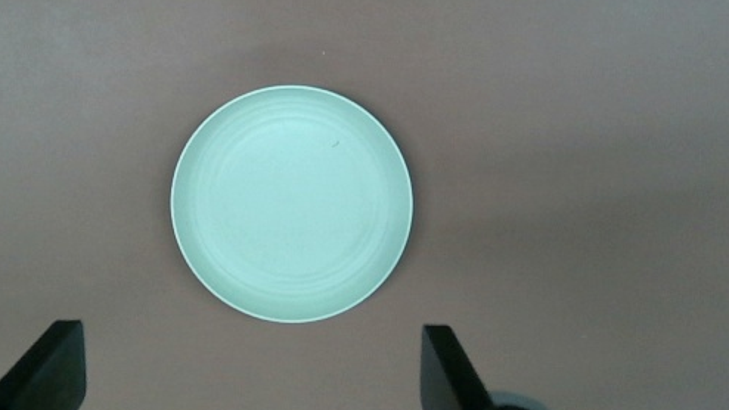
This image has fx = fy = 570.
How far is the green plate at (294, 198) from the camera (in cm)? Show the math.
True size ≈ 23.0 cm
Edges: (171, 204), (412, 204)
Size in pixels = 412 − 171 = 241 px
Distance = focal length × true size / size in pixels = 570 × 23.0 / 241 = 54.4 cm
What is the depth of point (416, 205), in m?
0.560
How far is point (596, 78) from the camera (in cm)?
54.2
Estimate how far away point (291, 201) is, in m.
0.558
